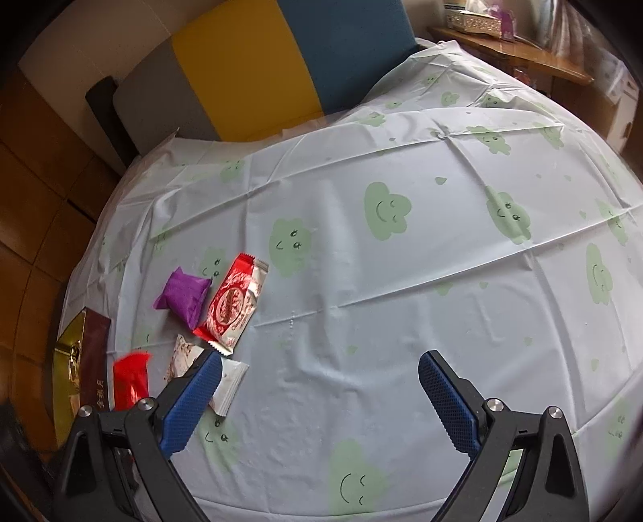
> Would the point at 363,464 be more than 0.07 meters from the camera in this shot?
Yes.
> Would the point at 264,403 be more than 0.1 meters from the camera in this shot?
Yes.
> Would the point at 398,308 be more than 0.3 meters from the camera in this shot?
No.
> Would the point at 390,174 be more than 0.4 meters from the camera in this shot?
No.
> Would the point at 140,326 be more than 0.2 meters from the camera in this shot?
Yes.
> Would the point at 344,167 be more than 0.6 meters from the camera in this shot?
No.
